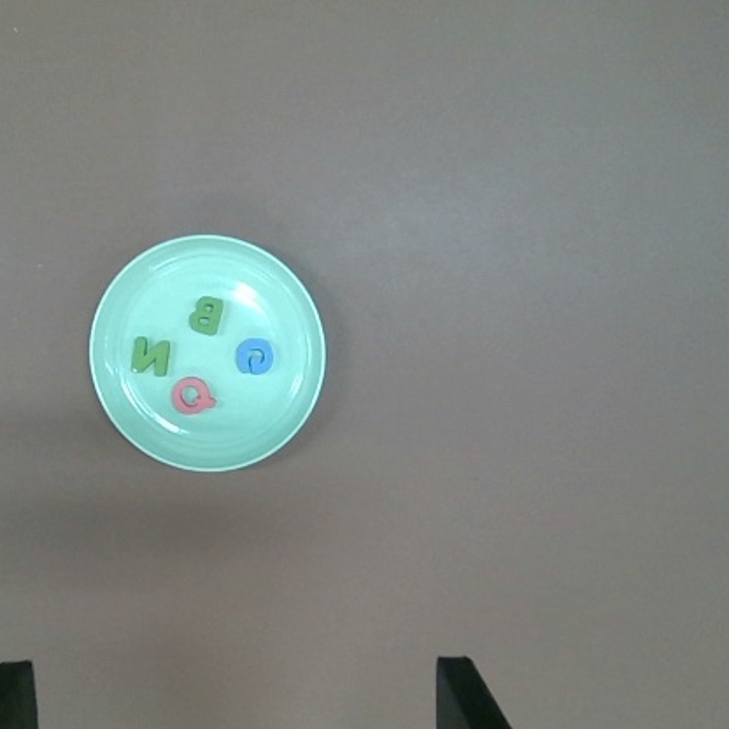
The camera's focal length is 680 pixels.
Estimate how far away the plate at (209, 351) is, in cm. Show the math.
True size ~ 19.8 cm
Opposite edges: (207, 235), (207, 470)
Apparent size = 470 - 235 = 235 px
Depth = focal length * true size / apparent size = 680 * 19.8 / 235 = 57.3 cm
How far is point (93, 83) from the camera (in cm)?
56.3
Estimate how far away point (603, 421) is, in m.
0.59
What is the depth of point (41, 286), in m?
0.59
